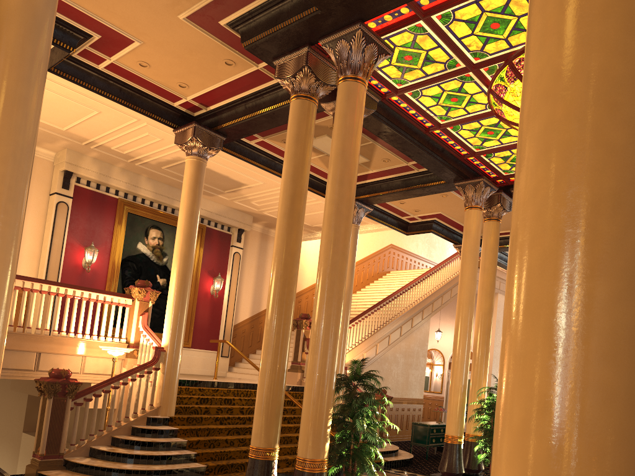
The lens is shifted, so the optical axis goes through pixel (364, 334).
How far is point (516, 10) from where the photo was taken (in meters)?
6.16

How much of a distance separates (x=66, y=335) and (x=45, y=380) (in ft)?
17.8

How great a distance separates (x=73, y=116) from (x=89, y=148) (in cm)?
159

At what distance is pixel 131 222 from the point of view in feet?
44.2

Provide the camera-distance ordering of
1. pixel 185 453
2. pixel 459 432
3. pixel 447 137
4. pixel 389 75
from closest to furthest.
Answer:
pixel 389 75 < pixel 185 453 < pixel 447 137 < pixel 459 432

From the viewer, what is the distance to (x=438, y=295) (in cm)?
1804

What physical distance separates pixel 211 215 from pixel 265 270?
2.85 meters

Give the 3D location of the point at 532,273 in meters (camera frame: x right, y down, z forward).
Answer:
(0.33, -0.12, 1.04)

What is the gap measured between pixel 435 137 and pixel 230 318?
865cm

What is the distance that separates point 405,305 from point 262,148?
24.5 feet

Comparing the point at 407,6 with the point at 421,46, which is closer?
the point at 407,6

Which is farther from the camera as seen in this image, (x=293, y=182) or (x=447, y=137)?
(x=447, y=137)

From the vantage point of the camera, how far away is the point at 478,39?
6.72 m

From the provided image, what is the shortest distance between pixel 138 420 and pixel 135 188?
696cm

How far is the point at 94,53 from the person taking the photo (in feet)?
25.7

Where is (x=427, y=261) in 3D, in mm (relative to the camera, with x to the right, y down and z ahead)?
(3030, -3313, 24531)

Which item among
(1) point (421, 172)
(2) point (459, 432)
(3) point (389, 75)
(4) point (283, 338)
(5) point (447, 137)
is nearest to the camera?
(4) point (283, 338)

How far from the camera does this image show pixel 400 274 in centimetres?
2136

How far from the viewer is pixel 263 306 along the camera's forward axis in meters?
17.2

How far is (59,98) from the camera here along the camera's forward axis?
9.57m

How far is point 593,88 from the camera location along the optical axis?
3.30 ft

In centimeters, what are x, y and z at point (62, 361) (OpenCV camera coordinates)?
(-495, 46, 897)

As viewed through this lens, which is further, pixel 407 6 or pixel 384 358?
pixel 384 358
